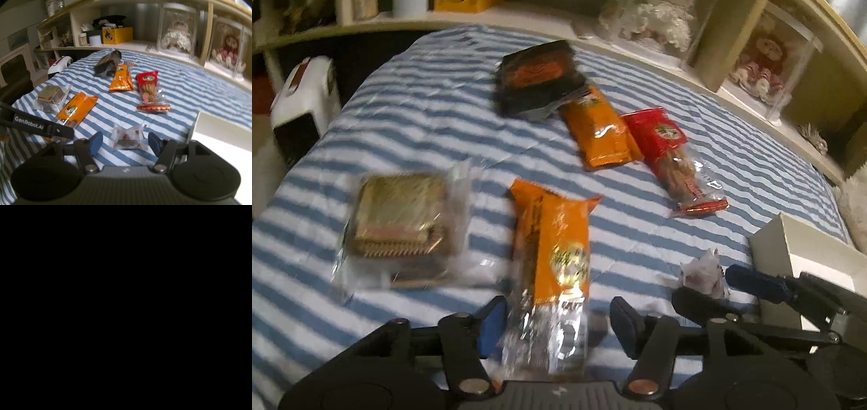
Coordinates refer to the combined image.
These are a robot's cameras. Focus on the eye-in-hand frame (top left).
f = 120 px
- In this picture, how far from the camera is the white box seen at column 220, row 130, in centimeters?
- 15.8 cm.
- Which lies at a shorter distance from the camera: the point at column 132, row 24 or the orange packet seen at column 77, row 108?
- The orange packet seen at column 77, row 108.
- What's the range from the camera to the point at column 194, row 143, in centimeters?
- 8.0 cm.
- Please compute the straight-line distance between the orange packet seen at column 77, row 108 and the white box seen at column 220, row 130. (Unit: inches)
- 10.6 in.
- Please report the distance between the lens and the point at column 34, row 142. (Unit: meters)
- 0.176 m.
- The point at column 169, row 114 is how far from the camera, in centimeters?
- 22.3 cm.
